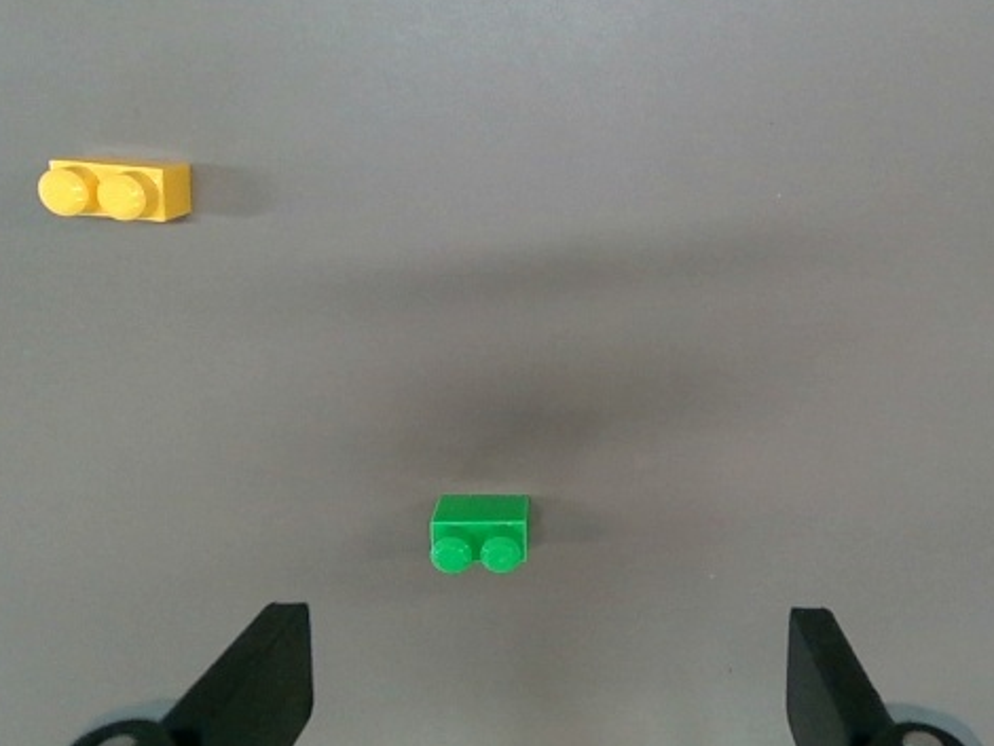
Question: What distance along the pointing axis separates the jaws from the small green two-stud brick at (474, 529)?
Answer: Roughly 37.3 centimeters

Question: What is the separation between the fingertips and the orange-yellow two-stud plastic brick at (125, 191)?
Answer: Roughly 40.9 centimeters

Question: Does the end effector need a leftward or rightward shift to align with the small green two-stud brick at (474, 529)?
Answer: Left

